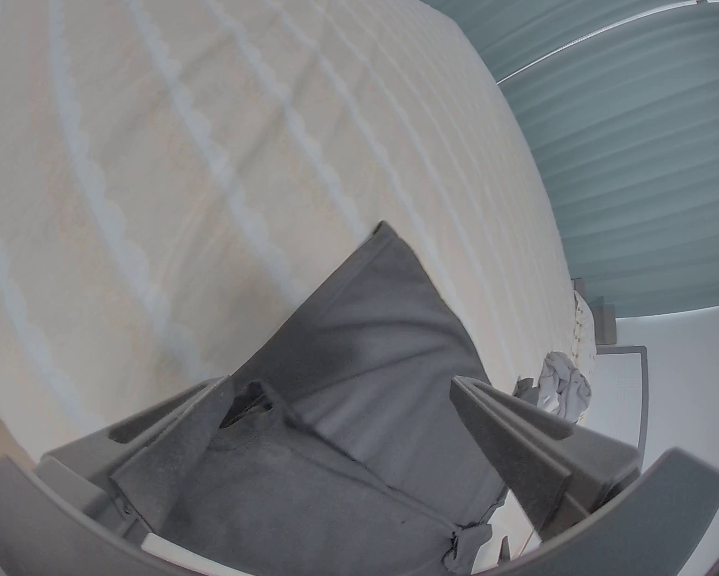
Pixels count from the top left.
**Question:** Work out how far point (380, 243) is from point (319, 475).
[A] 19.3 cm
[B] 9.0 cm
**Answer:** A

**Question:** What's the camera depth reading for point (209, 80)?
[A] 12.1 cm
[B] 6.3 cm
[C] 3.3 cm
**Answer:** A

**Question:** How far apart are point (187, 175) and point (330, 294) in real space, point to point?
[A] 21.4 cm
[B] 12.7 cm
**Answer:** B

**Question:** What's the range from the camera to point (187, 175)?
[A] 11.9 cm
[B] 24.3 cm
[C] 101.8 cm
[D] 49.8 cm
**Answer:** A

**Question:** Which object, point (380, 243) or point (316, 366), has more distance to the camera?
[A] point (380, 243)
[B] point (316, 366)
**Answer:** A

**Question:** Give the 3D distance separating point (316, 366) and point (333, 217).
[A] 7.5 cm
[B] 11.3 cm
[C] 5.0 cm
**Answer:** B

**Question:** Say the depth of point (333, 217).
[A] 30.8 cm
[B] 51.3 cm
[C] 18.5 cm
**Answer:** C

